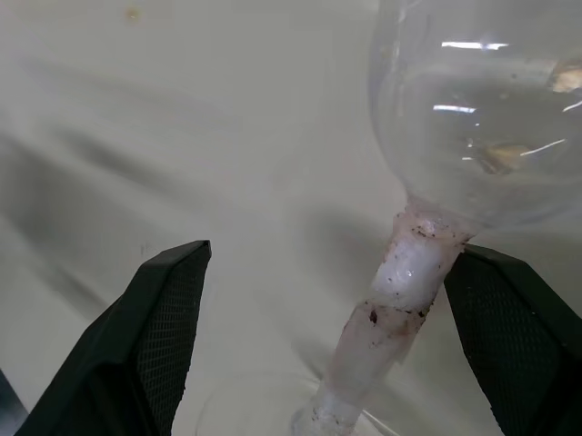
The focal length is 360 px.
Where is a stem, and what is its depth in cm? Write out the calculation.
Position in the image: (396, 291)
Endpoints: (351, 314), (410, 347)
Size in the image = √((410 - 351)² + (347 - 314)²) = 68 px
True size ≈ 1.6 cm
Depth = focal length · true size / size in the image = 360 · 1.6 / 68 = 8.5 cm
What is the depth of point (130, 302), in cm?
6.7
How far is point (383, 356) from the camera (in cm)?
8.6
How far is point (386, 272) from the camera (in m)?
0.09
